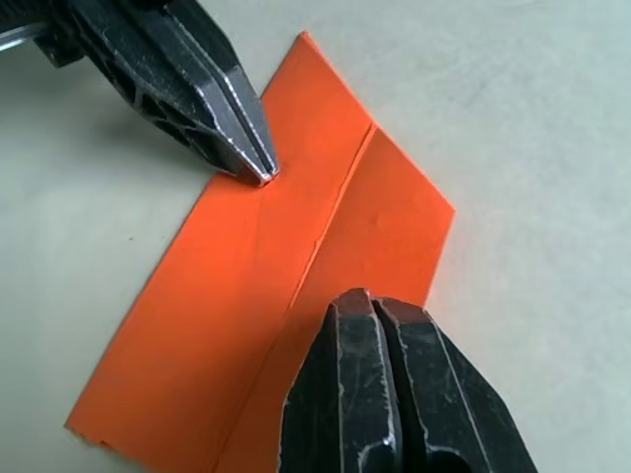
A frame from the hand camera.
Query: i need the depth for the spot at pixel 410,290
Use inches. Number only.
Result: 4.5
Query: Tell me whether the spot at pixel 16,222 is closer to the camera than the spot at pixel 288,64. Write 1 for yes and 0 for no.
Result: 1
Query: How much farther from the viewer is the spot at pixel 455,39 than the spot at pixel 463,413? Use inches. Number only.
Result: 3.7
Query: What depth does the camera see the spot at pixel 115,252 at? Use inches. Number only.
Result: 4.8
Query: Measure how far the spot at pixel 463,413 and the spot at pixel 16,222 are from each other. Use inches. Number only.
Result: 4.6
